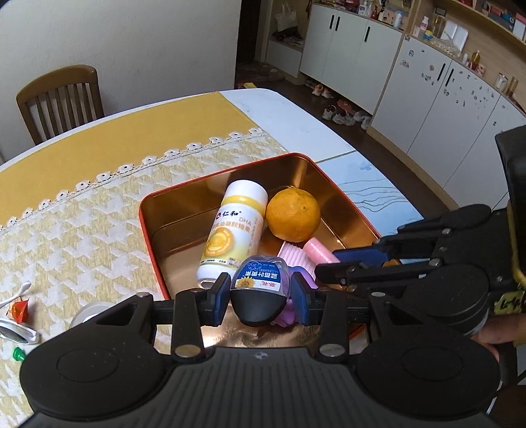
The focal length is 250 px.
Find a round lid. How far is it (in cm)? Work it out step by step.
Location: (245, 188)
Edges: (226, 188), (267, 197)
Span in pixels = √((267 - 226)² + (197 - 188)²) = 42 px
Physical span ≈ 4.1 cm
Depth = focal length × physical span / span in pixels = 250 × 4.1 / 42 = 24.4 cm
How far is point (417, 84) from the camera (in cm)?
129.8
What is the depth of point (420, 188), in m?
1.555
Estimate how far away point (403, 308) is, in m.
0.078
